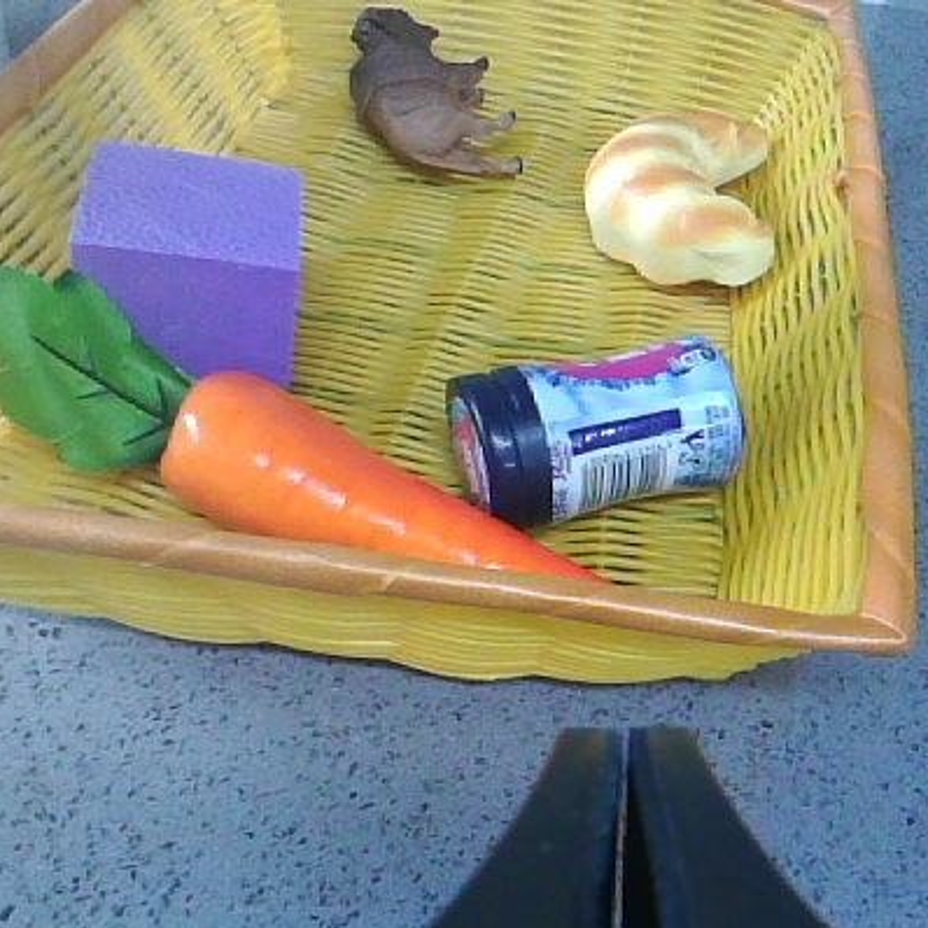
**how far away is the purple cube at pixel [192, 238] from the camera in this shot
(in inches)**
12.9 inches

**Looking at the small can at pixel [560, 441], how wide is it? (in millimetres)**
41 millimetres

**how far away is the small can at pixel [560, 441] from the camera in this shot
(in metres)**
0.321 metres

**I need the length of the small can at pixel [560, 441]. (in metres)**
0.082 metres

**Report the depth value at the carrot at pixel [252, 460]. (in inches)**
12.1 inches

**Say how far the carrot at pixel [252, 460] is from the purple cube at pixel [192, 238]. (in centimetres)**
7.1 centimetres

